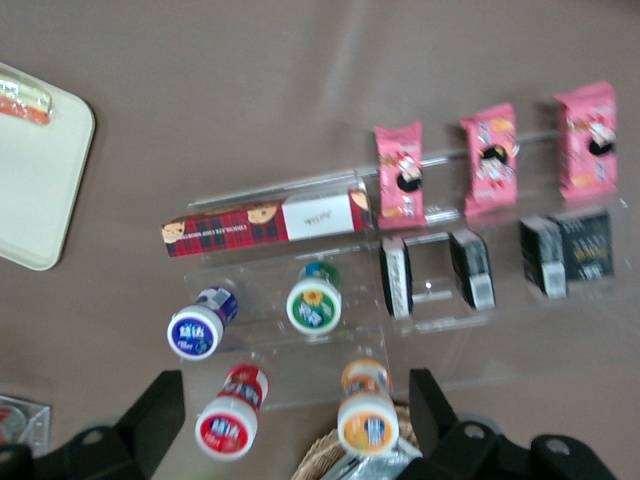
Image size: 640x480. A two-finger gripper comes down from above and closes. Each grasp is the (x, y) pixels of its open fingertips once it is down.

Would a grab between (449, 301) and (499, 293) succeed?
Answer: Yes

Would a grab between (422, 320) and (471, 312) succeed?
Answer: No

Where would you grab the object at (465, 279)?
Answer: [[445, 273], [493, 262]]

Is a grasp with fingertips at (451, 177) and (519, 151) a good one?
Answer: Yes

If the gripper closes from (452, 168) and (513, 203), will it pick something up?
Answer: No

